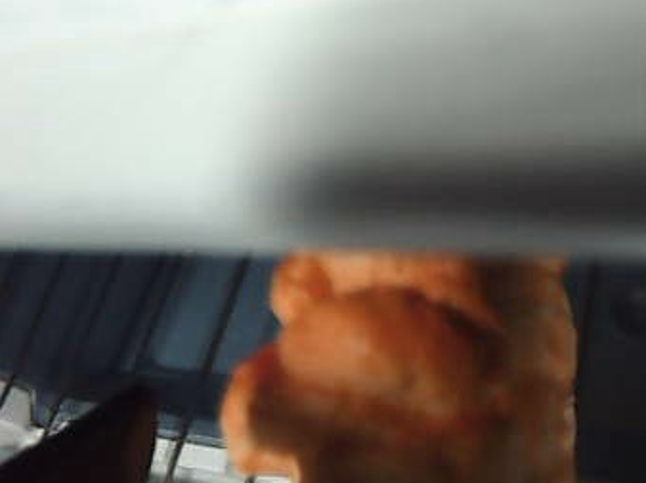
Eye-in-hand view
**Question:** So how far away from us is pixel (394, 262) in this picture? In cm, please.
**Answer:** 10.1 cm

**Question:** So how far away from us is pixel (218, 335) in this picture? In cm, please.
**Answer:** 29.0 cm

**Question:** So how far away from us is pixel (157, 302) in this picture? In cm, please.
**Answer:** 31.1 cm

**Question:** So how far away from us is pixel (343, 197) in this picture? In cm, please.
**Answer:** 5.0 cm

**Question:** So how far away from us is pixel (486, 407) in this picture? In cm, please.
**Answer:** 9.7 cm

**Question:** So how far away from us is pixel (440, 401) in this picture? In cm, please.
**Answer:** 9.6 cm

